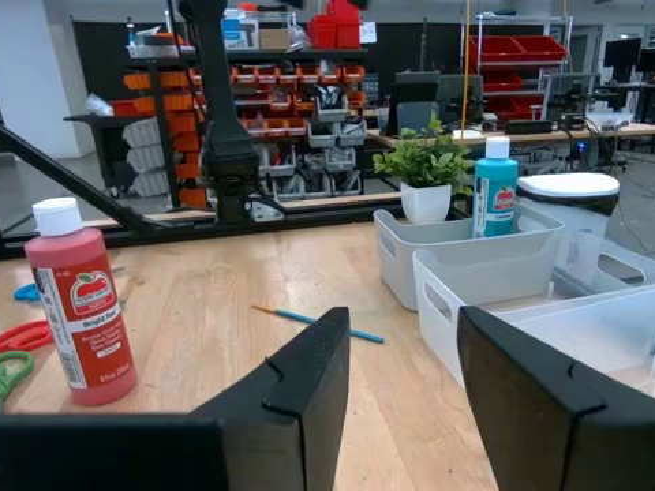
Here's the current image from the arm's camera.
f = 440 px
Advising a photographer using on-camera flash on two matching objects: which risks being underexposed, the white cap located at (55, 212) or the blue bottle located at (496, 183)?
The blue bottle
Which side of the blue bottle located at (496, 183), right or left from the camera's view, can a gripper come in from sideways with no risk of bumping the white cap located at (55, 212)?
Right
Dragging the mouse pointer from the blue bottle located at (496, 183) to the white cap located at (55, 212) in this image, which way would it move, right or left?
Left
